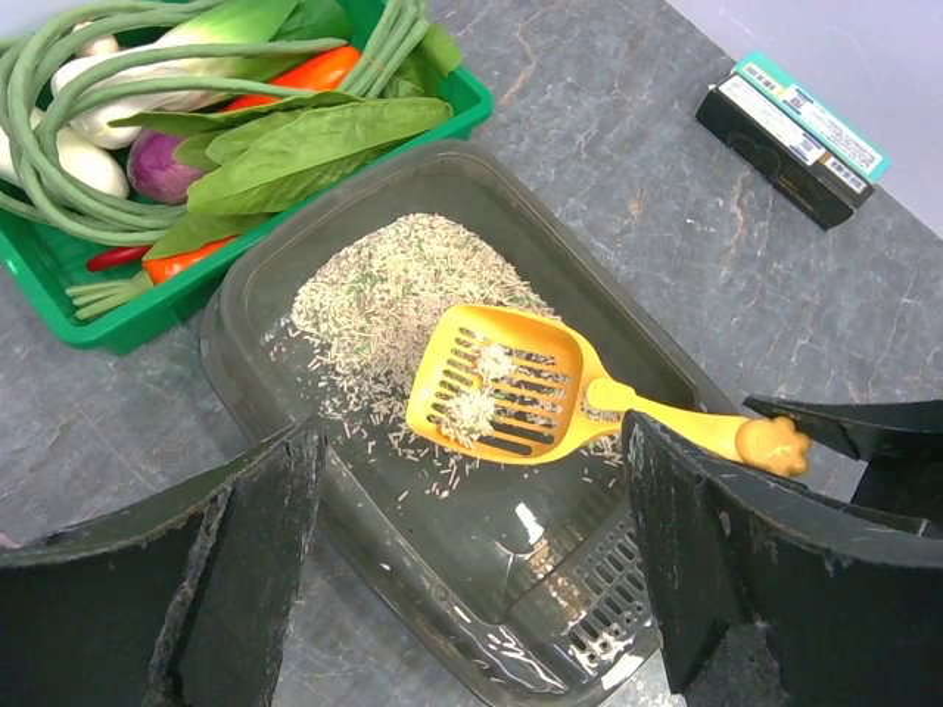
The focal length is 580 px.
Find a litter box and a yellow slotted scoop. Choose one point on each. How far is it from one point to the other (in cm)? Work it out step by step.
Litter box: pixel (512, 573), depth ≈ 40.2 cm
Yellow slotted scoop: pixel (528, 408), depth ≈ 36.8 cm
Offset in the image plane ≈ 11.9 cm
Depth offset = 40.2 - 36.8 = 3.4 cm
Total distance = √(offset in the image plane² + depth offset²) = √(11.9² + 3.4²) = 12.4 cm
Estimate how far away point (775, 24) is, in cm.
65.0
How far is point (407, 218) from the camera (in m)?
0.47
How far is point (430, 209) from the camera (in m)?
0.48
